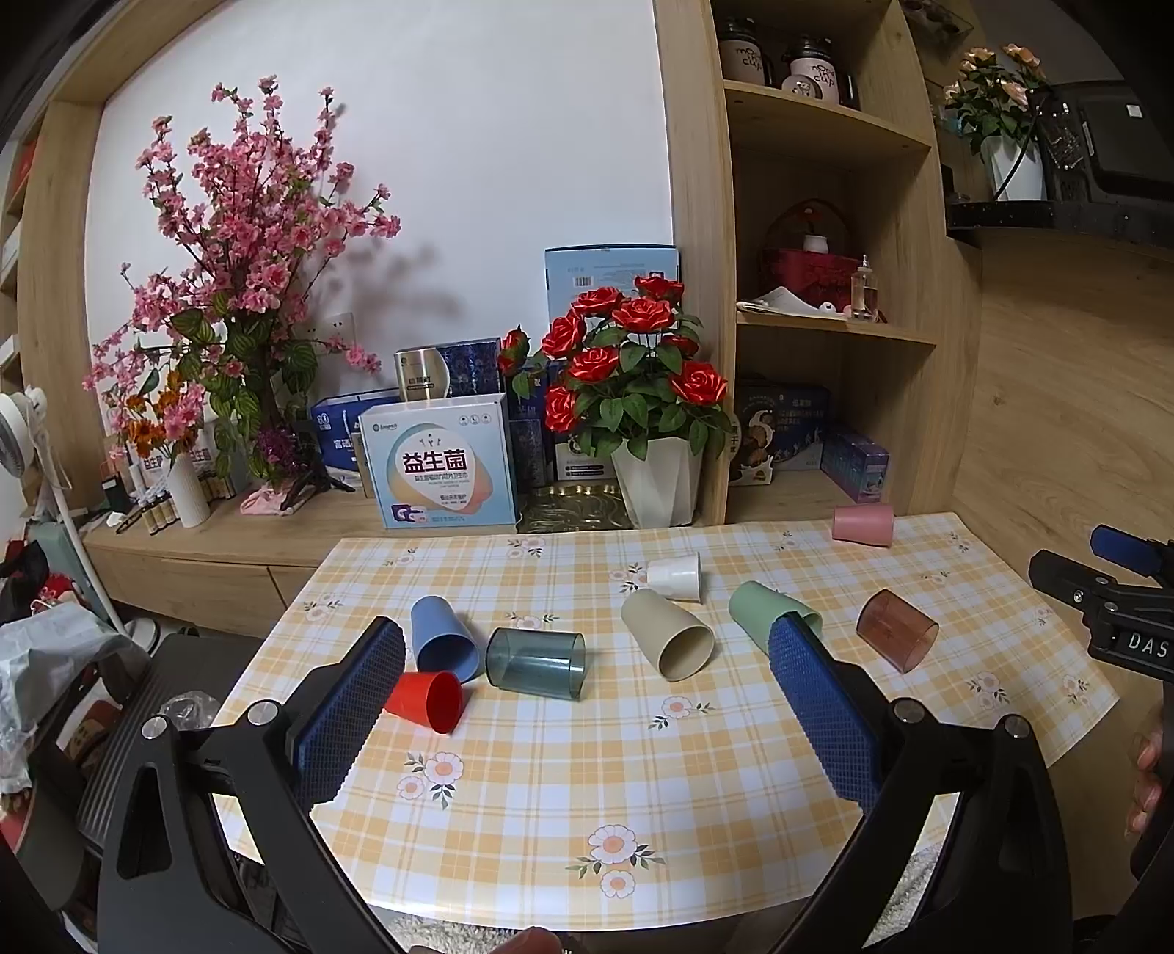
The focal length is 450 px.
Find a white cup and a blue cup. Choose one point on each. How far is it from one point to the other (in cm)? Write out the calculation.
White cup: at (674, 577), depth ≈ 54.9 cm
Blue cup: at (438, 650), depth ≈ 47.0 cm
Difference across the image ≈ 28.7 cm
Depth difference = 54.9 − 47.0 = 7.9 cm
Distance = √(difference across the image² + depth difference²) = √(28.7² + 7.9²) = 29.8 cm
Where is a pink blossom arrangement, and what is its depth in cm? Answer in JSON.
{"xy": [275, 220], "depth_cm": 68.3}
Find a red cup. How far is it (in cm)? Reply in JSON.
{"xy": [430, 700], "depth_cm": 38.5}
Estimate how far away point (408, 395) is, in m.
0.846
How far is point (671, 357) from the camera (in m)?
0.568
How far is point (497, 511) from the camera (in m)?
0.831
